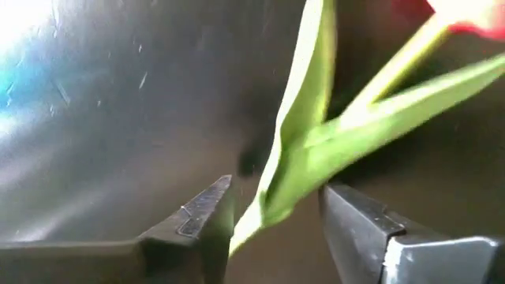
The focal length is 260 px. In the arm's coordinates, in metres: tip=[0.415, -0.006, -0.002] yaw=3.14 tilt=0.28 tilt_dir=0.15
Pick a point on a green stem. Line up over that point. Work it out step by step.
Green stem: pixel (428, 36)
Going straight down, the gripper lands at: (281, 185)
Error right in the picture: about 0.043 m
Error up in the picture: about 0.060 m
Picture right, in the arm's axes = (cos(yaw), sin(yaw)) = (cos(3.14), sin(3.14)) = (-1.000, 0.002)
Picture up, in the arm's axes = (-sin(yaw), cos(yaw)) = (-0.002, -1.000)
Move = error right * picture right + error up * picture up = 0.043 * (-1.000, 0.002) + 0.060 * (-0.002, -1.000) = (-0.043, -0.060) m
New position = tip + move = (0.415, -0.006) + (-0.043, -0.060) = (0.372, -0.066) m
Distance to move = sqrt((-0.043)^2 + (-0.060)^2) = 0.074 m
Lined up before the move (within 0.02 m)? 0.074 >= 0.02, so no
